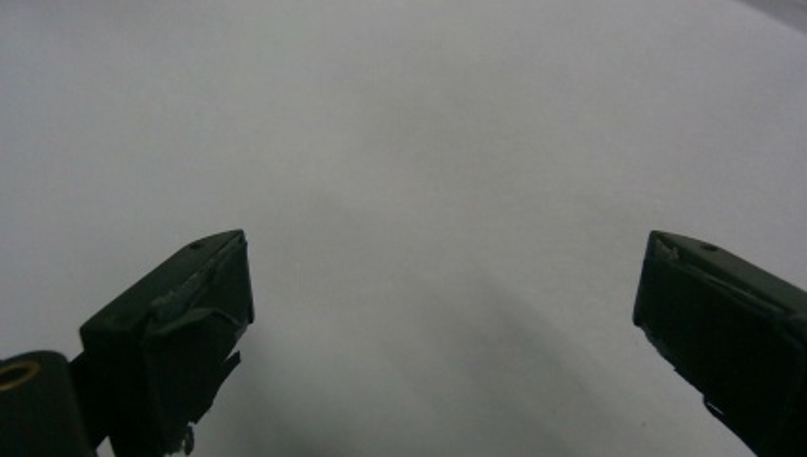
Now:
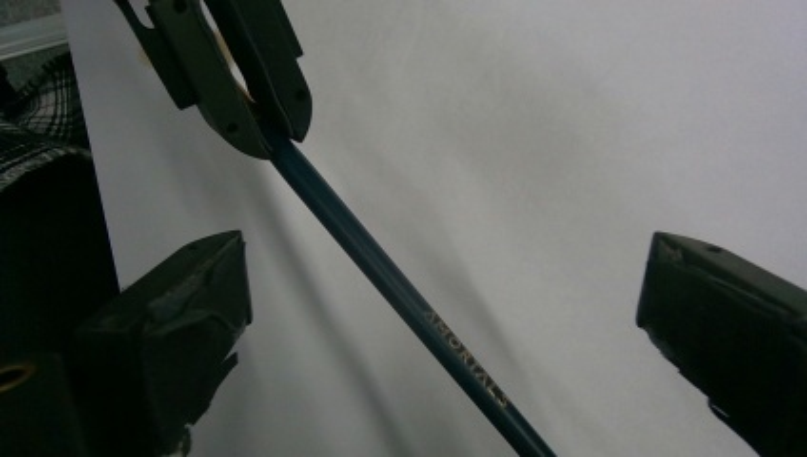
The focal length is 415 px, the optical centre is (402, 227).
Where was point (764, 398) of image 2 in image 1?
on the gripper
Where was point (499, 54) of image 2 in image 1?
out of view
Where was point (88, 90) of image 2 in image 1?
out of view
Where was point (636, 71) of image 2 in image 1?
out of view
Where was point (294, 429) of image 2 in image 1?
[85, 226]
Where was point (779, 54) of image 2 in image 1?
out of view
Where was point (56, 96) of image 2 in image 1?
out of view
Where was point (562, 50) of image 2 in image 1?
out of view
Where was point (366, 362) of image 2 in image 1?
[139, 158]
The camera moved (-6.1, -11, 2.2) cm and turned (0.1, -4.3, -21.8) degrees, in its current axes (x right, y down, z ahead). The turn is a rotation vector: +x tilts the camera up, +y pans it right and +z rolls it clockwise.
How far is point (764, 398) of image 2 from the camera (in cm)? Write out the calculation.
In image 1: it moves with the camera, so can't triangulate
Depth ≈ 6.3 cm
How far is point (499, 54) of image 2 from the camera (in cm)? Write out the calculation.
In image 1: out of view, so can't triangulate
Depth ≈ 20.0 cm
